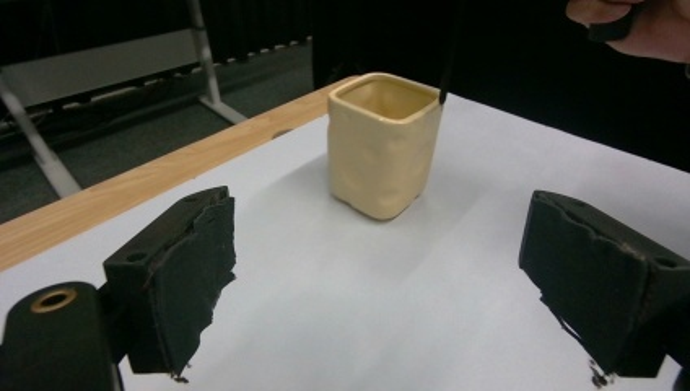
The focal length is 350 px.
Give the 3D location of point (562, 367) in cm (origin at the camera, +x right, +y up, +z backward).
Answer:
(15.0, -11.8, -24.2)

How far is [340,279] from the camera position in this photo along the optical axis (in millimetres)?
292

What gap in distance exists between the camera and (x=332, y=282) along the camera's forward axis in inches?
11.42

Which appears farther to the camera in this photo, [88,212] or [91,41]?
[91,41]

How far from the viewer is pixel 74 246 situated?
31.0 centimetres

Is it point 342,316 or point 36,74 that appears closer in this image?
point 342,316

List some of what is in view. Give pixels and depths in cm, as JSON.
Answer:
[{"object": "cup", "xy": [384, 144], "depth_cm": 28.4}]

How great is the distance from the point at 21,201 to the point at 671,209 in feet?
5.82

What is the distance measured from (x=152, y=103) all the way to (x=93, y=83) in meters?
0.45

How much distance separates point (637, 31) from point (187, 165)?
452 mm

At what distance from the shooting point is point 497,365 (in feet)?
0.79

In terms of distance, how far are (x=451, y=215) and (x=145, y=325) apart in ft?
1.06

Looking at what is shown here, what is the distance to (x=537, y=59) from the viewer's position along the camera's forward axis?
75.9cm

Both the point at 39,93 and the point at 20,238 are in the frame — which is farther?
the point at 39,93

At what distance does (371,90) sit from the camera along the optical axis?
1.145 feet

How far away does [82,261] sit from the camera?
0.30 meters

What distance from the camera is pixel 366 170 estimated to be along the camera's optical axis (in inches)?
12.18

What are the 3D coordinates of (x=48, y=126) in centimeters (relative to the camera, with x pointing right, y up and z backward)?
(-136.6, 32.0, -161.1)
